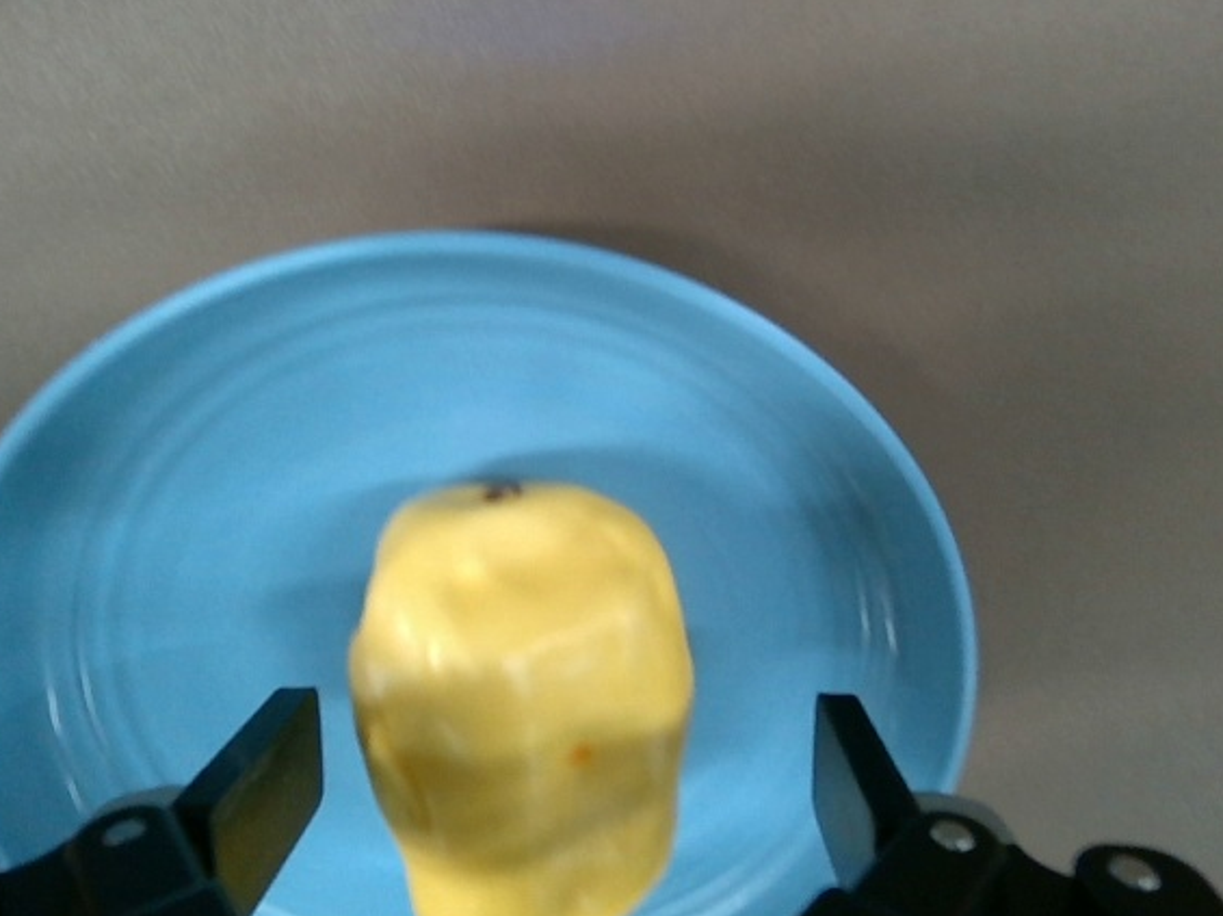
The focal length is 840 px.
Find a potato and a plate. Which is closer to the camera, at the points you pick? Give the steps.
Potato: at (520, 698), depth ≈ 13.0 cm
Plate: at (193, 470), depth ≈ 16.2 cm
Comparison: 13.0 < 16.2
Closer: potato
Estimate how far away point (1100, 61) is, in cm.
15.8
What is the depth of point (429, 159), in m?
0.15
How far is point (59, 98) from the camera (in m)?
0.15
